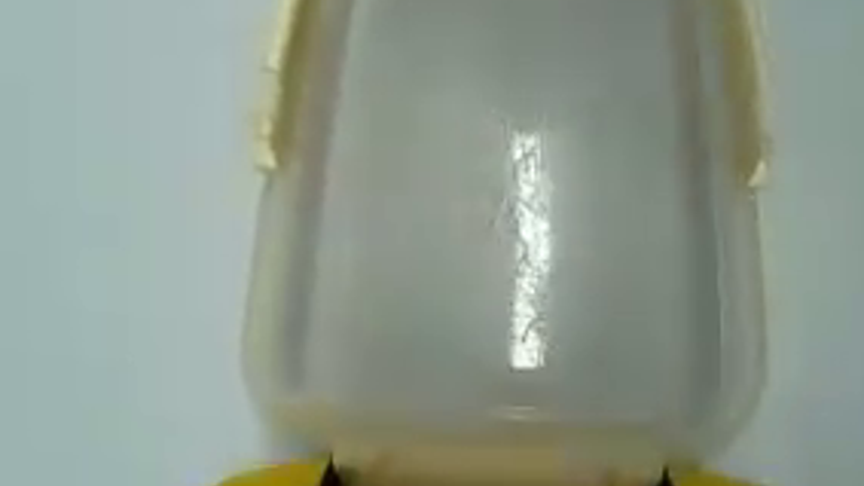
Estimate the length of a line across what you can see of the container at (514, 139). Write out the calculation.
Physical size ≈ 12.7 cm
Opposite edges: (267, 178), (758, 178)
Apparent size = 758 − 267 = 491 px
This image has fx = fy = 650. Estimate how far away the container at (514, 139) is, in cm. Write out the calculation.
Depth = focal length × physical size ÷ apparent size = 650 × 12.7 ÷ 491 = 16.8 cm
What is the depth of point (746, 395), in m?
0.143
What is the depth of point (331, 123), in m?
0.162
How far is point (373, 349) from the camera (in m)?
0.144
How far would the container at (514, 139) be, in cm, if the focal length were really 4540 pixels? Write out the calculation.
Depth = focal length × physical size ÷ apparent size = 4540 × 12.7 ÷ 491 = 117.4 cm
